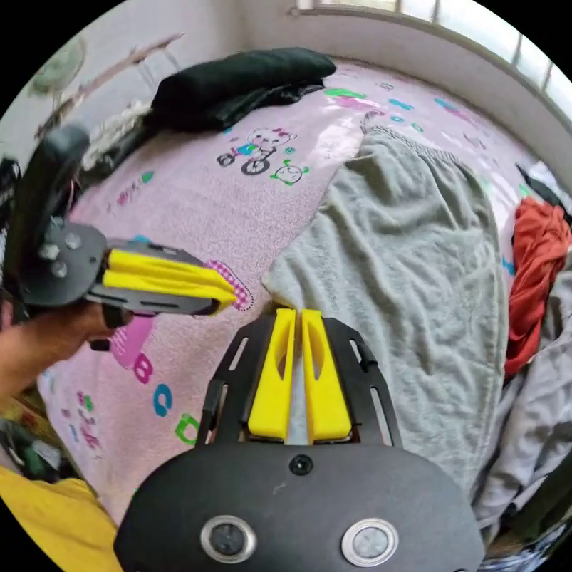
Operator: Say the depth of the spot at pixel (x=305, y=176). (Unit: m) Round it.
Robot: roughly 0.34 m
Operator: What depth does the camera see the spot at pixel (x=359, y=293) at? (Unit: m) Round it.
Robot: roughly 0.24 m
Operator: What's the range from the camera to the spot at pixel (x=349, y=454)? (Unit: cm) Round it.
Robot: roughly 4 cm
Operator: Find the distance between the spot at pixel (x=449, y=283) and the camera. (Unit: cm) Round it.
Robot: roughly 23 cm
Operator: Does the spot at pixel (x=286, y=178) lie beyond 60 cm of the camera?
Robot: nope
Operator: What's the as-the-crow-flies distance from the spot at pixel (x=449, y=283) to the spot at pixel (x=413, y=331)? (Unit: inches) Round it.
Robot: roughly 4 in
